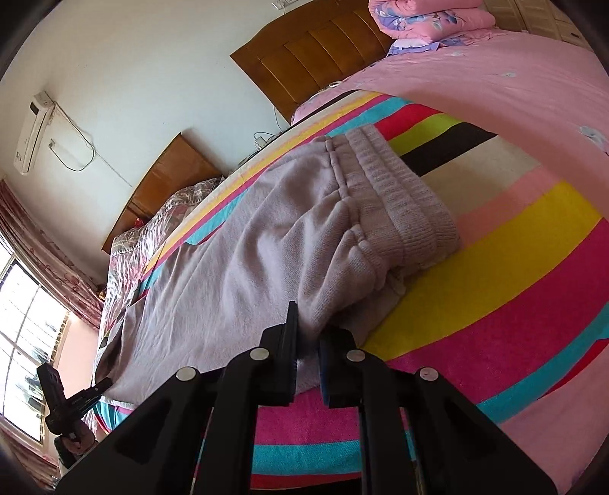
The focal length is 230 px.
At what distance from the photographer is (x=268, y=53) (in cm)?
102.7

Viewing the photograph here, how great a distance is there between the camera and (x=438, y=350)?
0.097 metres

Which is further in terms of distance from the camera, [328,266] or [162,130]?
[162,130]

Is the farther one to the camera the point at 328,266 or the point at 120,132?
the point at 120,132

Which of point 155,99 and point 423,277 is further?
point 155,99

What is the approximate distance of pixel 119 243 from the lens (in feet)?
5.126

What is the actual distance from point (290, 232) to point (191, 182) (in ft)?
5.743

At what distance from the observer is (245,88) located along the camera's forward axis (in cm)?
125.7

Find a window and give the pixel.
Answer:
(26, 343)

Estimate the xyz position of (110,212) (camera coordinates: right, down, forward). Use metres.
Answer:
(-1.820, -0.372, 1.607)

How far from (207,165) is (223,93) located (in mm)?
552

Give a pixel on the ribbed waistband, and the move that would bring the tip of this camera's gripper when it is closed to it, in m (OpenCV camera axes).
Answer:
(403, 198), offset (0.056, -0.068, -0.001)

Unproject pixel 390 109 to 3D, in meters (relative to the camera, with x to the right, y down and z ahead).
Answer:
(0.123, -0.207, 0.282)

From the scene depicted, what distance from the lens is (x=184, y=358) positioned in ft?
0.674

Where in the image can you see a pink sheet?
(495, 83)

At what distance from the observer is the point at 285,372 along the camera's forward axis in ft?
0.243

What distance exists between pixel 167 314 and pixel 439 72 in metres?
0.952

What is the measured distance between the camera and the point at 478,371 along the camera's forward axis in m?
0.077

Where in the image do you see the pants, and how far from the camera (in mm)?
(243, 267), 182 mm

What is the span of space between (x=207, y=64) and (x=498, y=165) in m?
1.713

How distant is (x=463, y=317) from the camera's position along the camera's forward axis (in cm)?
9.8
